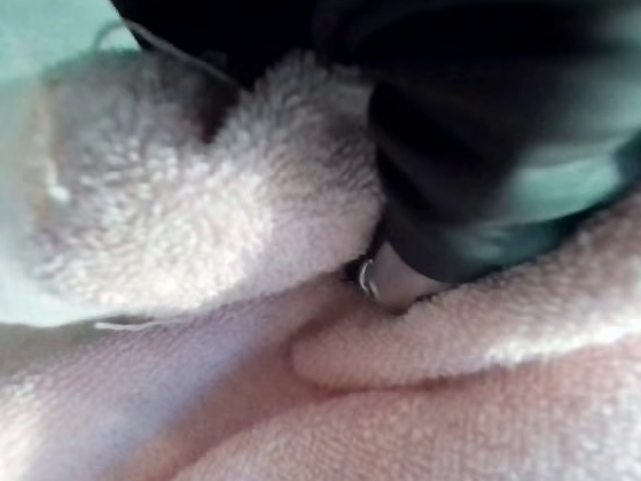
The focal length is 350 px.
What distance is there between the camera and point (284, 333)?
0.086 metres

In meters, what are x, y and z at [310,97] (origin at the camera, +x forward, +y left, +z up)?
(0.065, 0.002, 0.027)

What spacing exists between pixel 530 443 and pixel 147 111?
0.098 metres

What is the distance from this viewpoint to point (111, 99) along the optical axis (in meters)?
0.070

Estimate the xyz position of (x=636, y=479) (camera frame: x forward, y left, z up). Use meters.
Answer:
(0.066, -0.061, -0.046)

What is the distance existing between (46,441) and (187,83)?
0.085 metres

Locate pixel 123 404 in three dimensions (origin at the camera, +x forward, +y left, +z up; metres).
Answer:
(0.082, 0.046, -0.038)

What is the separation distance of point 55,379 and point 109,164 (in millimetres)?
52

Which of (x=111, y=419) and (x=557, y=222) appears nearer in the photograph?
(x=557, y=222)

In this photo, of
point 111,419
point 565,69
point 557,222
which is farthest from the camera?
point 111,419

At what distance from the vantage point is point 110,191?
2.85 inches

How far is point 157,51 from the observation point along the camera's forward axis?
69 mm

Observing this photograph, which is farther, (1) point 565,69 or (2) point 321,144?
(2) point 321,144

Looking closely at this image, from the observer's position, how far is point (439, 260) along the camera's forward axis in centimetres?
6.5

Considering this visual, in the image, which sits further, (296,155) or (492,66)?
(296,155)

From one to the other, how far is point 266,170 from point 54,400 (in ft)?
0.237

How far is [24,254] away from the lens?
7.4 cm

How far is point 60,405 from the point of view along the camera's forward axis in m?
0.080

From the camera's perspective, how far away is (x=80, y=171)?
72mm

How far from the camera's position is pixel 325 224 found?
0.234ft

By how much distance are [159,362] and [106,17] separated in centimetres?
9.5

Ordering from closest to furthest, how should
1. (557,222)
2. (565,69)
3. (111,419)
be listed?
(565,69), (557,222), (111,419)

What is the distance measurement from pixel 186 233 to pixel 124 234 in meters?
0.024
